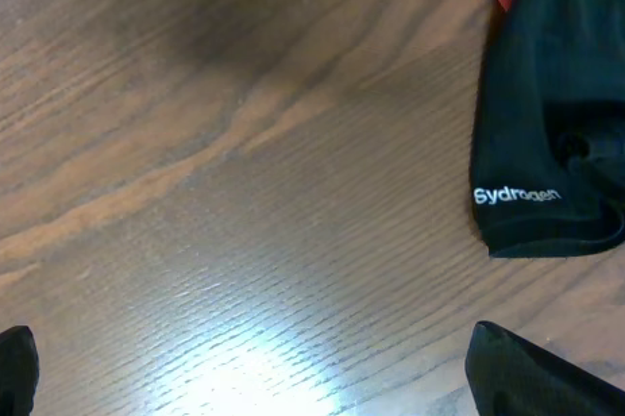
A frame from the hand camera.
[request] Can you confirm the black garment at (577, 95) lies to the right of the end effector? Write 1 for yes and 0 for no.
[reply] 1
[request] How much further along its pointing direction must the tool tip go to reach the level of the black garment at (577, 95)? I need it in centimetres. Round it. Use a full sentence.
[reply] The axial distance from the jaws to the black garment at (577, 95) is 17cm.
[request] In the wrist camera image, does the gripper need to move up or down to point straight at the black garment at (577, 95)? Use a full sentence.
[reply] For pointing at the black garment at (577, 95), the required shift in the wrist image is up.
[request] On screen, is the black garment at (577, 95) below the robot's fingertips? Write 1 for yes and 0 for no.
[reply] 0.
